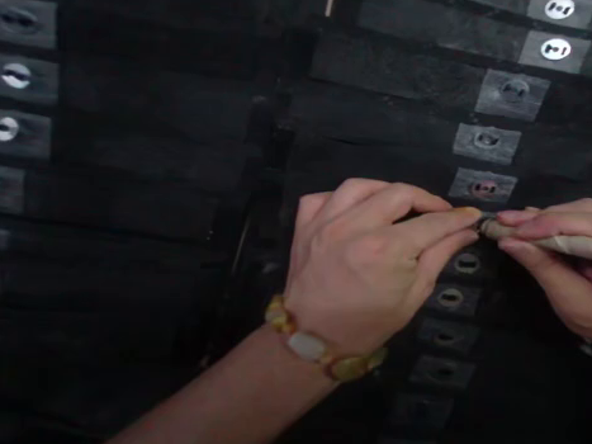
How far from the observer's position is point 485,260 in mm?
246

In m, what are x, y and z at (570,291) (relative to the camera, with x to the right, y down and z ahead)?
(0.146, 0.052, 0.196)

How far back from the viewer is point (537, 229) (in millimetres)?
190

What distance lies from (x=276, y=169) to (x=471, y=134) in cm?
12.2

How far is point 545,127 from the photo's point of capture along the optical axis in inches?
8.42

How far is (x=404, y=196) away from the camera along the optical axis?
21.3cm

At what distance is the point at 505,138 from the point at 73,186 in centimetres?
25.7

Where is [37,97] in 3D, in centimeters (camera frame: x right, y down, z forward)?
(-13.7, -9.3, 25.4)

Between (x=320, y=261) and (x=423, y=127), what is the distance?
0.395ft

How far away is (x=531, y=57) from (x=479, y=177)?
10.3cm

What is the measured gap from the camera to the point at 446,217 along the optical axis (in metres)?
0.212

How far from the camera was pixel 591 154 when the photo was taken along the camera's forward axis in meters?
0.215

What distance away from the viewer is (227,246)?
0.271 m

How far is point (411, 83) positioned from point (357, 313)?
171mm

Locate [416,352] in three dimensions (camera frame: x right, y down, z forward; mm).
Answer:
(81, 114, 275)

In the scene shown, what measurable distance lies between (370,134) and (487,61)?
0.093 meters

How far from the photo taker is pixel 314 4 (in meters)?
0.217

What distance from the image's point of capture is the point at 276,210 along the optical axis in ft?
0.843
